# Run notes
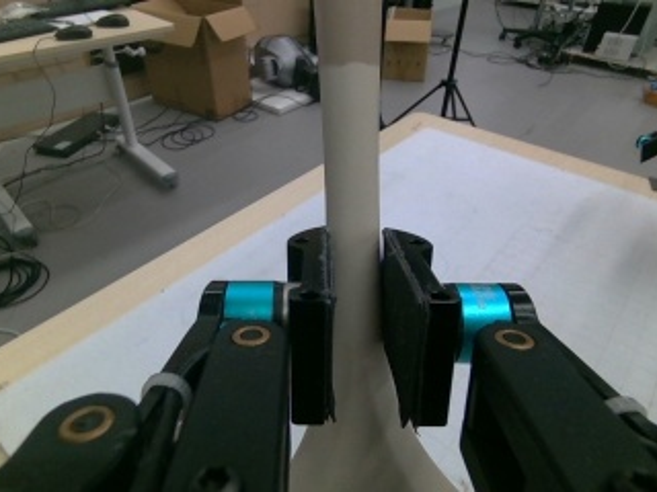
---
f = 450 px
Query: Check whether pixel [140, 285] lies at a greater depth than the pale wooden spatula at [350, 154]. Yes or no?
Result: yes
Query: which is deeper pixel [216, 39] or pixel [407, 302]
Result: pixel [216, 39]
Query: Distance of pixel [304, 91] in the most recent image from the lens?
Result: about 2.59 meters
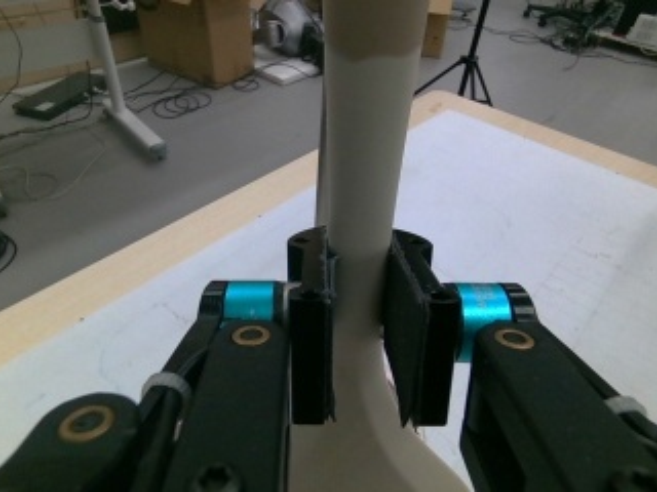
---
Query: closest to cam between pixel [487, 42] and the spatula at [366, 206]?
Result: the spatula at [366, 206]
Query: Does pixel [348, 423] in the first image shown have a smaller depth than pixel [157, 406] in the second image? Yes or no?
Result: no
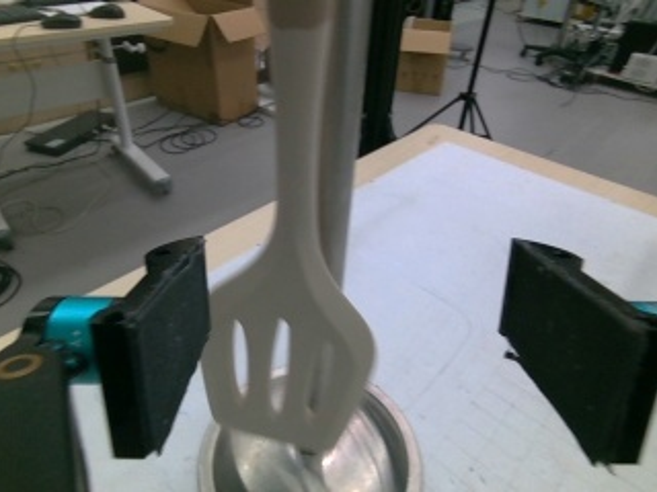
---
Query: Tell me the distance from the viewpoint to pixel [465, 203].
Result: about 0.58 meters
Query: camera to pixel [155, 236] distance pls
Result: about 1.49 meters
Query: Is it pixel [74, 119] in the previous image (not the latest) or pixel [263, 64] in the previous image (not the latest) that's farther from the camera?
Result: pixel [263, 64] in the previous image (not the latest)
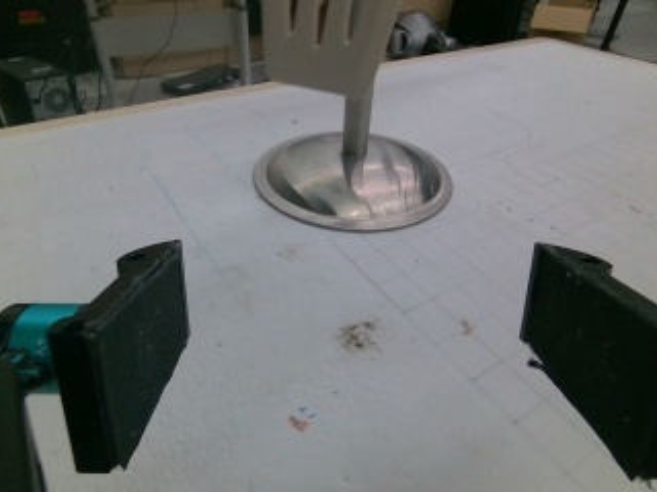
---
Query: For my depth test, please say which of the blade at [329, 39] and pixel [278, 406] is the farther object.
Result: the blade at [329, 39]
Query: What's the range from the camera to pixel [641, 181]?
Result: about 0.36 meters
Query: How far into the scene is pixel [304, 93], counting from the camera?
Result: about 0.49 meters
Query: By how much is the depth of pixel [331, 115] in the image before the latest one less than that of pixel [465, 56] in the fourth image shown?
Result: 0.48 meters
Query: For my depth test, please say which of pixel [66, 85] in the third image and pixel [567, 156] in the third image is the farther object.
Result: pixel [567, 156] in the third image
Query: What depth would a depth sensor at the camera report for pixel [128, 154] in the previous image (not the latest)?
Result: about 1.81 meters
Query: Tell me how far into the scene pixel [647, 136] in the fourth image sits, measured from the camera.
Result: about 0.43 meters
